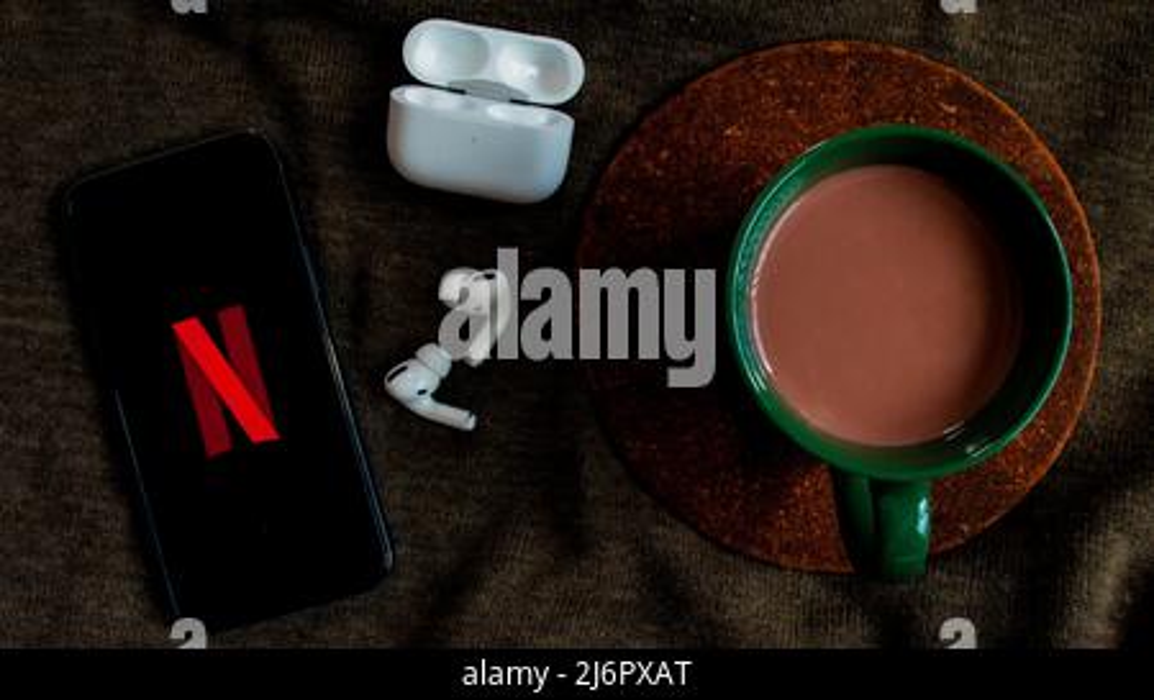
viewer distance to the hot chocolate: 54.2 cm
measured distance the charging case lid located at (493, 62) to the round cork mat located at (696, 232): 8.9 cm
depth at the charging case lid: 61.0 cm
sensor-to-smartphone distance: 62.8 cm
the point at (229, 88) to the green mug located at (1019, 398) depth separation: 9.4 cm
